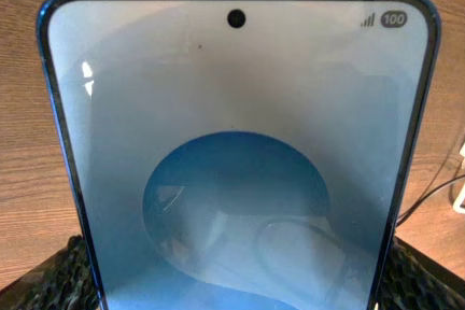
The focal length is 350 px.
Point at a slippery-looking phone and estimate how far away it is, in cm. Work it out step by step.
Position in the image: (238, 94)
Opposite edges: (66, 157), (409, 157)
Size in pixels = 409 - 66 = 343 px
Real size: about 7.3 cm
Distance from the camera = focal length * real size / size in pixels = 350 * 7.3 / 343 = 7.4 cm
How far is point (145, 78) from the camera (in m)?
0.068
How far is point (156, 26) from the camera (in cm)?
6.4
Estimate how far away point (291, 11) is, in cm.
6.2
